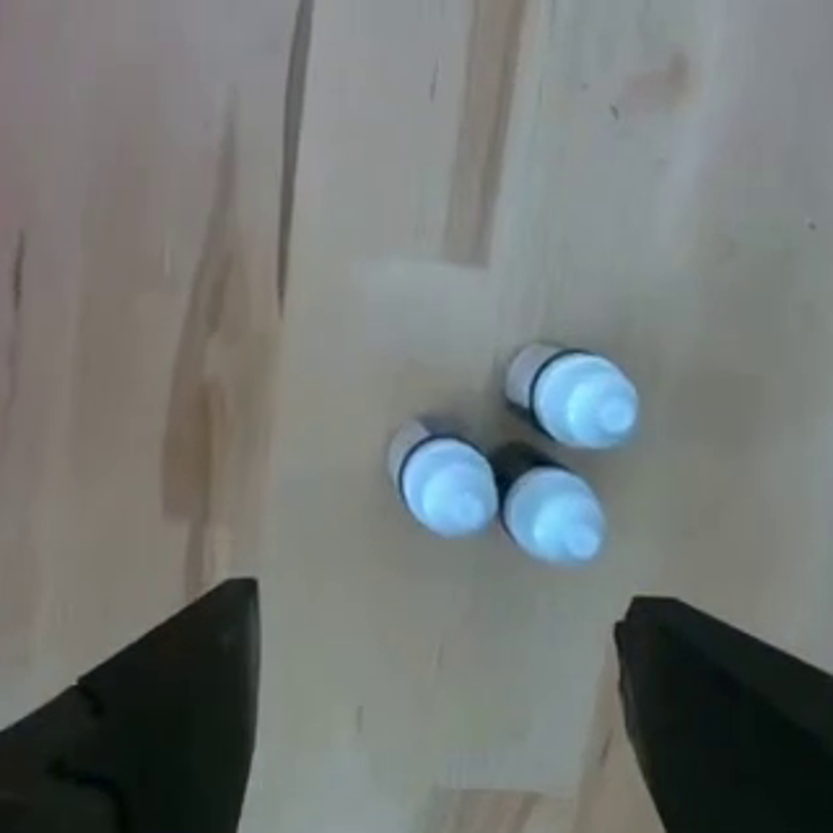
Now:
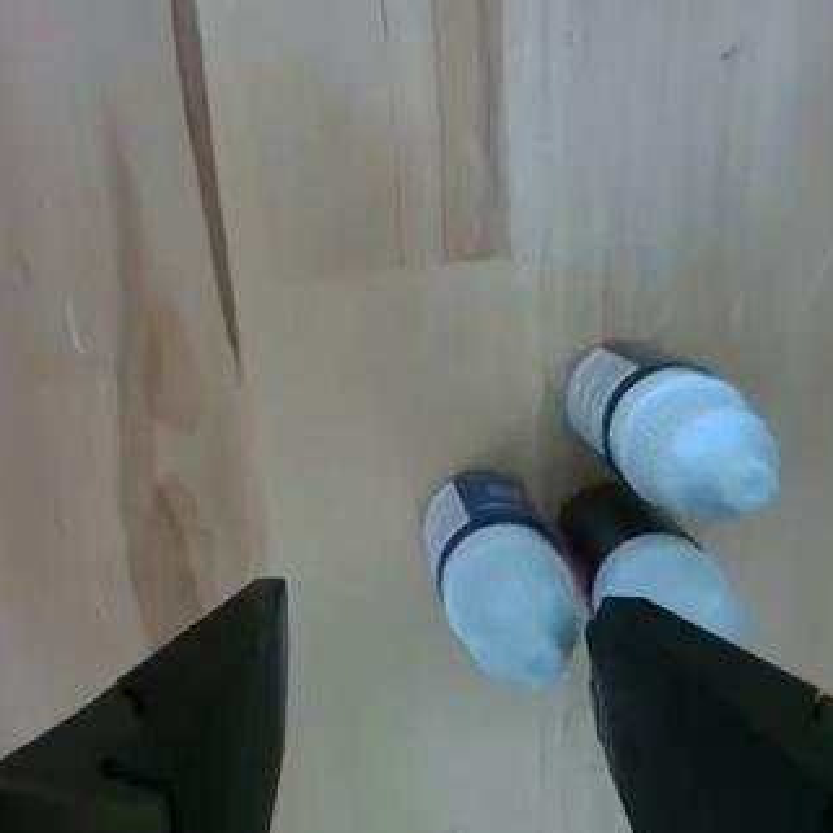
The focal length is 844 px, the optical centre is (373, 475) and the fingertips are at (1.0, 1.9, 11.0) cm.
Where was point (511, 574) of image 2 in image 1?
[452, 474]
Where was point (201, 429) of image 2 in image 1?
[241, 345]
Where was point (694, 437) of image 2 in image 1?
[585, 388]
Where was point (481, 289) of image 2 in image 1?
[463, 287]
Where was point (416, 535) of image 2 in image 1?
[384, 451]
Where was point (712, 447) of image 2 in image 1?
[595, 394]
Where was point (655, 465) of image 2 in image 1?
[558, 409]
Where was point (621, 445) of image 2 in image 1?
[540, 398]
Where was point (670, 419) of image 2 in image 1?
[573, 379]
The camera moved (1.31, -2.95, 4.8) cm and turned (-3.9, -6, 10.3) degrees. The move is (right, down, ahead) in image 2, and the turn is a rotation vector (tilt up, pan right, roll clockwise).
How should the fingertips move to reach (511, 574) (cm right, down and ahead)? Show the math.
Match in image 1: (452, 474)
Lens distortion: small
With the camera's turn undone = (452, 474) rotated by (3.9, 6, -10.3) degrees = (536, 394)
Shift in y = 394 − 574 = -180 px
Pixels from centre = 394 − 475 = -81 px
Depth = (focal length × move down − pixels from centre × move ahead) / shift = (844 × (-2.95) − (-81) × 4.8) / (-180) = (-2489.8 − (-388.8)) / (-180) = -2101 / (-180) = 11.7 cm
Right of the camera = (x − centre x) × depth / focal length = (511 − 373) × 11.7 / 844 = 1.9 cm
Down from the camera = (y − centre y) × depth / focal length = (574 − 475) × 11.7 / 844 = 1.4 cm
From the fingertips = (right, down, depth) − fingertips = (1.9, 1.4, 11.7) − (1.0, 1.9, 11.0) = (0.9, -0.5, 0.7) cm
Between the fingers? maybe
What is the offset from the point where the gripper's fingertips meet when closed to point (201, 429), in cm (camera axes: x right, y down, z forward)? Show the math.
Match in image 1: (241, 345)
Lens distortion: small
With the camera's turn undone = (241, 345) rotated by (3.9, 6, -10.3) degrees = (303, 306)
Shift in y = 306 − 429 = -123 px
Pixels from centre = 306 − 475 = -169 px
Depth = (focal length × move down − pixels from centre × move ahead) / shift = (844 × (-2.95) − (-169) × 4.8) / (-123) = (-2489.8 − (-811.2)) / (-123) = -1678.6 / (-123) = 13.6 cm
Right of the camera = (x − centre x) × depth / focal length = (201 − 373) × 13.6 / 844 = -2.8 cm
Down from the camera = (y − centre y) × depth / focal length = (429 − 475) × 13.6 / 844 = -0.7 cm
From the fingertips = (right, down, depth) − fingertips = (-2.8, -0.7, 13.6) − (1.0, 1.9, 11.0) = (-3.8, -2.6, 2.6) cm
Between the fingers? no
